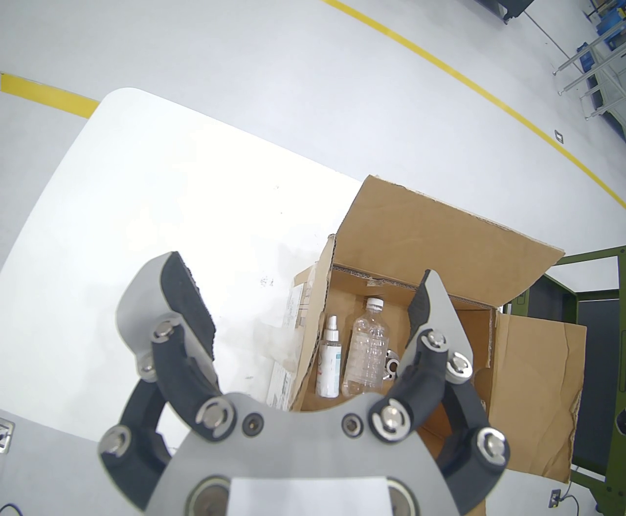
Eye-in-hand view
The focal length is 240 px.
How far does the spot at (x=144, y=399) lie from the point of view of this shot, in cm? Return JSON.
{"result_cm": 7.3}
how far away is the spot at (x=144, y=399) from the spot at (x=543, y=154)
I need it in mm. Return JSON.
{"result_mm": 2936}
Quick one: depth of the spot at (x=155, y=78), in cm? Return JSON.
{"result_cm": 103.5}
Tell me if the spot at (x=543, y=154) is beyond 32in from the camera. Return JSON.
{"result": true}
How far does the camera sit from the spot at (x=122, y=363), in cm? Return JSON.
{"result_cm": 34.9}
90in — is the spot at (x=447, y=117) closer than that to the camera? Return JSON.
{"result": true}
